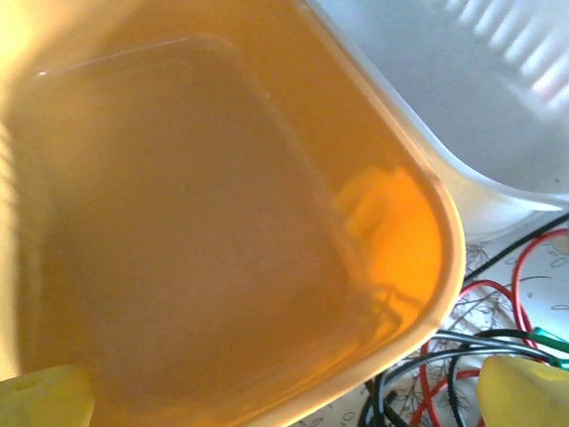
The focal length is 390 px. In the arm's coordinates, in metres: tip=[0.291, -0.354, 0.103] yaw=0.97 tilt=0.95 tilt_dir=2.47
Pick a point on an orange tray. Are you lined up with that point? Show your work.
Orange tray: at (205, 228)
Going straight down, the gripper lands at: (276, 391)
Error right in the image ~ -0.032 m
Error up in the image ~ 0.085 m
Image right, in the arm's axes = (cos(yaw), sin(yaw)) = (cos(0.97), sin(0.97)) = (0.565, 0.825)
Image up, in the arm's axes = (-sin(yaw), cos(yaw)) = (-0.825, 0.565)
Move = error right * image right + error up * image up = -0.032 * (0.565, 0.825) + 0.085 * (-0.825, 0.565) = (-0.088, 0.022) m
Target = tip + move = (0.291, -0.354) + (-0.088, 0.022) = (0.203, -0.332) m
Distance to move = sqrt((-0.088)**2 + 0.022**2) = 0.091 m
Lined up (within 0.02 m)? 0.091 >= 0.02, so no
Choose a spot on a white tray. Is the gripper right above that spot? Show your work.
White tray: at (472, 110)
Going straight down, the gripper lands at: (276, 391)
Error right in the image ~ 0.133 m
Error up in the image ~ 0.177 m
Image right, in the arm's axes = (cos(yaw), sin(yaw)) = (cos(0.97), sin(0.97)) = (0.565, 0.825)
Image up, in the arm's axes = (-sin(yaw), cos(yaw)) = (-0.825, 0.565)
Move = error right * image right + error up * image up = 0.133 * (0.565, 0.825) + 0.177 * (-0.825, 0.565) = (-0.071, 0.210) m
Target = tip + move = (0.291, -0.354) + (-0.071, 0.210) = (0.220, -0.144) m
Distance to move = sqrt((-0.071)**2 + 0.210**2) = 0.222 m
Lined up (within 0.02 m)? 0.222 >= 0.02, so no
